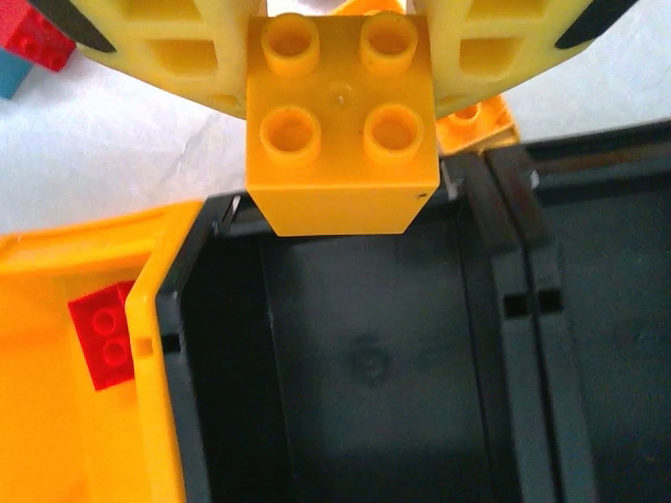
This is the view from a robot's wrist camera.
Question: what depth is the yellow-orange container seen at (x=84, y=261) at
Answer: It's roughly 7.2 inches from the lens.

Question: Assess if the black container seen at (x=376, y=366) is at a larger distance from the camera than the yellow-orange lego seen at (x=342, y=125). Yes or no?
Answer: yes

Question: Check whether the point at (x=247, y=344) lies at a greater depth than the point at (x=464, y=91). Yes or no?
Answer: yes

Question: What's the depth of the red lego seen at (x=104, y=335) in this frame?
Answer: Roughly 8.1 inches from the viewpoint.

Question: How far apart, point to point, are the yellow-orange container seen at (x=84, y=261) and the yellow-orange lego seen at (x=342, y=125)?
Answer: That's roughly 6.5 inches.

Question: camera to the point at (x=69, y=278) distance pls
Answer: 9.1 inches, roughly.

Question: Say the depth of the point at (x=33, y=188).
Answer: It's about 9.4 inches away.

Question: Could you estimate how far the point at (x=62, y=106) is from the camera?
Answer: 9.2 inches.

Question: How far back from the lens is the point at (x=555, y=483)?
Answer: Its depth is about 4.7 inches.

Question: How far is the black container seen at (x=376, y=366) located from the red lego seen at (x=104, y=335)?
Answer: ~5.5 inches

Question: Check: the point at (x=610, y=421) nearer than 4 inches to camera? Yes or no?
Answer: no

